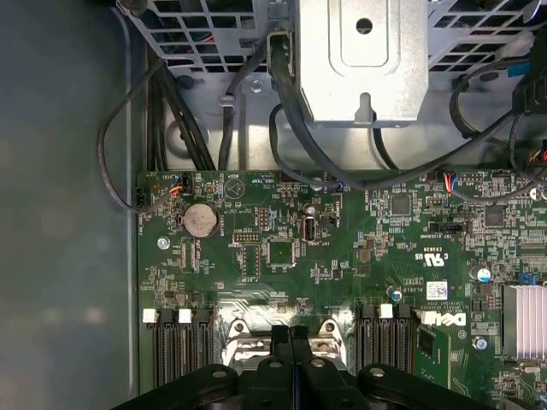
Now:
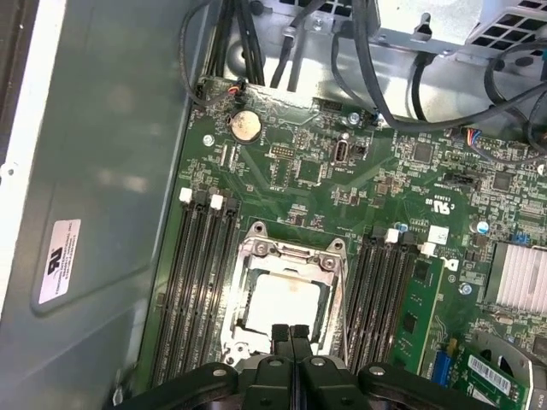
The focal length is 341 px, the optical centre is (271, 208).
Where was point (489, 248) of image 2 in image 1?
[496, 293]
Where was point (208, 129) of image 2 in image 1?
[160, 231]
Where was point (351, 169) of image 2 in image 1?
[326, 240]
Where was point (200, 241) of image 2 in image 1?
[179, 355]
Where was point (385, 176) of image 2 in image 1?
[364, 240]
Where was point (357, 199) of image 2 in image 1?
[340, 272]
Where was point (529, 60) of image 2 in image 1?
[494, 75]
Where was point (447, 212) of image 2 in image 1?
[441, 263]
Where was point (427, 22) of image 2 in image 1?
[368, 103]
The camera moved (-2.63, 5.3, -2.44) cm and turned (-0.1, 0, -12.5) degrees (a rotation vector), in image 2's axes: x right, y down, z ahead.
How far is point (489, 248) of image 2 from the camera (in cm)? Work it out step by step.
Same point in image 1: (496, 293)
Lens distortion: small
Corrected for the turn = (496, 293) rotated by (0.1, 0, 12.5) degrees = (472, 339)
Shift in y = 339 - 248 = 91 px
Pixels from centre = 339 - 208 = 131 px
Depth = (focal length * move down - pixels from centre * move ahead) / shift = (341 * 5.3 - 131 * (-2.44)) / 91 = (1807.3 - (-319.64)) / 91 = 2126.94 / 91 = 23.4 cm
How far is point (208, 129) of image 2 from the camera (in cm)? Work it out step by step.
Same point in image 1: (160, 231)
Lens distortion: small
Corrected for the turn = (160, 231) rotated by (0.1, 0, 12.5) degrees = (158, 206)
Shift in y = 206 - 129 = 77 px
Pixels from centre = 206 - 208 = -2 px
Depth = (focal length * move down - pixels from centre * move ahead) / shift = (341 * 5.3 - (-2) * (-2.44)) / 77 = (1807.3 - 4.88) / 77 = 1802.42 / 77 = 23.4 cm
